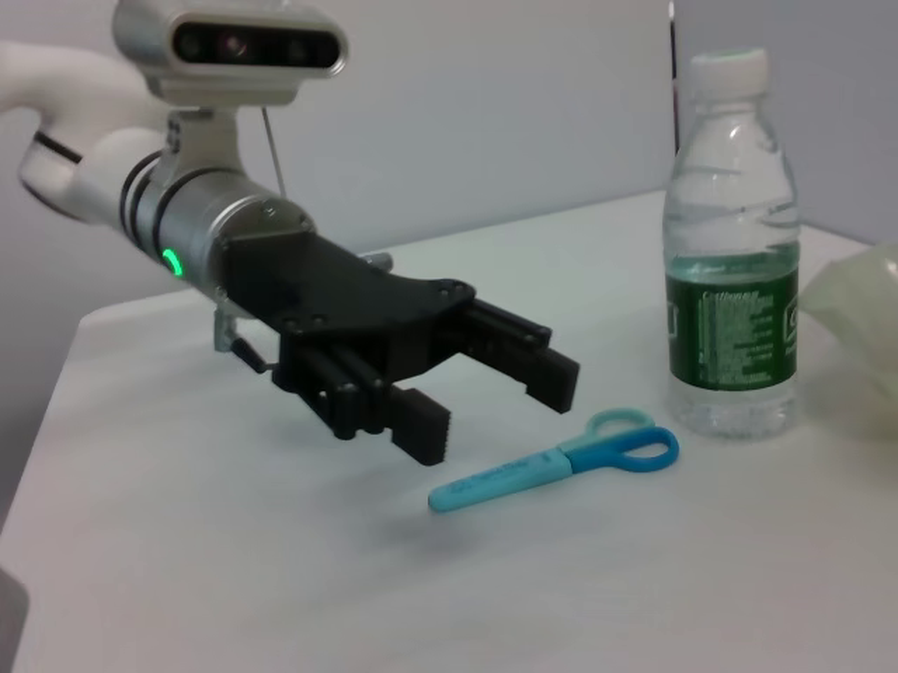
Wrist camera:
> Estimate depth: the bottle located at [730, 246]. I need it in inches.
Close to 14.6 inches.
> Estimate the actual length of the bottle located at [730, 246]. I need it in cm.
About 17.3 centimeters.
